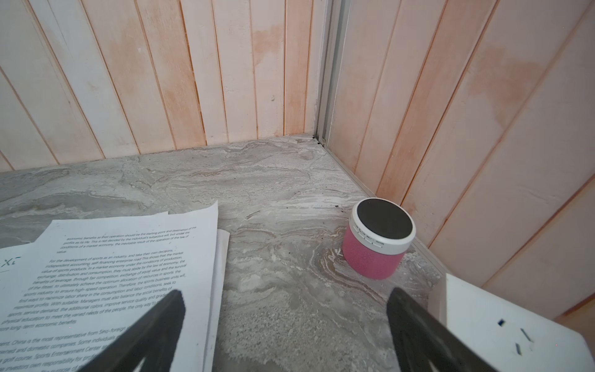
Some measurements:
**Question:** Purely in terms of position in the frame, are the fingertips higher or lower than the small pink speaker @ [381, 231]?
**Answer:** The fingertips are lower in the frame.

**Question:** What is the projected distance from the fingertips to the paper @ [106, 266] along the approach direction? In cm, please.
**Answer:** 10.5 centimeters forward.

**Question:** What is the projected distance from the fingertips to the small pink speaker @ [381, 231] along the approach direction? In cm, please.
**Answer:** 9.4 centimeters forward.

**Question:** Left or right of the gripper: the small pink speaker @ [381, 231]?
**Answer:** Right!

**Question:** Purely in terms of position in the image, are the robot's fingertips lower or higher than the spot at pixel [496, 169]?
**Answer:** In the image, the robot's fingertips appear lower than the spot at pixel [496, 169].

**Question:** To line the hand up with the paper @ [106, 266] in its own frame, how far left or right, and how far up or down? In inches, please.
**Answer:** Move the gripper 7.5 inches left and 3.6 inches down.

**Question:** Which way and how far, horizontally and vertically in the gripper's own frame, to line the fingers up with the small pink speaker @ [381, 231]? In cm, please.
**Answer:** Go 9.5 centimeters right and 4.0 centimeters down.

